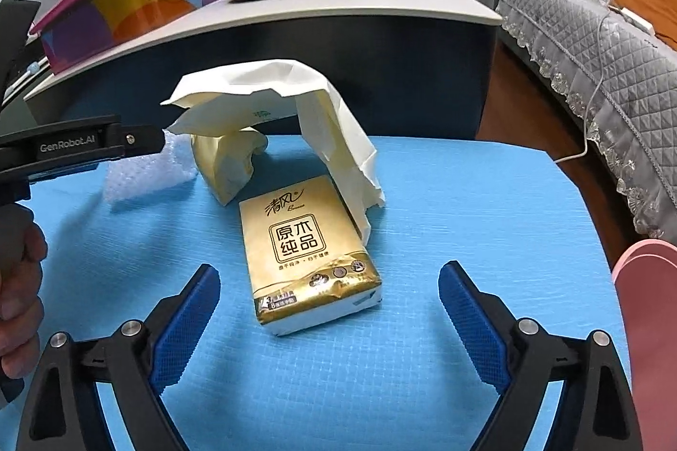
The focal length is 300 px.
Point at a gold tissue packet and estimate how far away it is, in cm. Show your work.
Position in the image: (312, 259)
Endpoints: (249, 273), (360, 236)
Size in the image = sqrt((360 - 249)^2 + (273 - 236)^2) = 117 px
Actual size ≈ 5.2 cm
Depth = focal length * actual size / size in the image = 300 * 5.2 / 117 = 13.3 cm
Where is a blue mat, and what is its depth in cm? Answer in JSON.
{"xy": [449, 211], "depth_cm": 16.8}
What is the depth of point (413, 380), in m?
0.106
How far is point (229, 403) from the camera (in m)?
0.104
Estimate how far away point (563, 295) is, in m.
0.117
